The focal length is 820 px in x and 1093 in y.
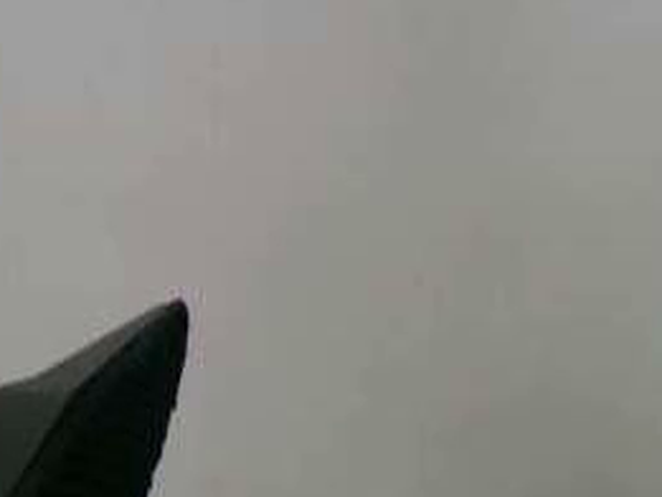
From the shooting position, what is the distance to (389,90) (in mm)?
429

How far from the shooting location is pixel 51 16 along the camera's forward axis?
1.444 ft

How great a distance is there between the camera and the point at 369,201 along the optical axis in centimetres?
43.3

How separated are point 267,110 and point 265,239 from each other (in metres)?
0.050

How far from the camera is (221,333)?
1.450ft

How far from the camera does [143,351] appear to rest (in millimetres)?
112

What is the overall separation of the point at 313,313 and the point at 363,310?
27 millimetres

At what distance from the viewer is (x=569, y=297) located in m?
0.427

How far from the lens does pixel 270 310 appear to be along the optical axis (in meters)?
0.439

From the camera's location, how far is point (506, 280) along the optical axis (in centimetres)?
42.9

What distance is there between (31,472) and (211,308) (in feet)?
1.158

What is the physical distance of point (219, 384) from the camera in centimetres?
44.3

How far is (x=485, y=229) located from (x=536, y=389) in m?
0.070

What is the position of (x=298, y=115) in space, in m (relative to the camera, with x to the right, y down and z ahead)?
(-0.014, -0.050, 0.433)

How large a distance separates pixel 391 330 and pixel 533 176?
0.096m

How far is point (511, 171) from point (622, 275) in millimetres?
73

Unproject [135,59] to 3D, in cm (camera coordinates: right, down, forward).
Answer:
(-9.5, -7.0, 43.8)

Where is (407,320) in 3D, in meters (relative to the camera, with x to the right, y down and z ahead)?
(0.042, 0.029, 0.434)
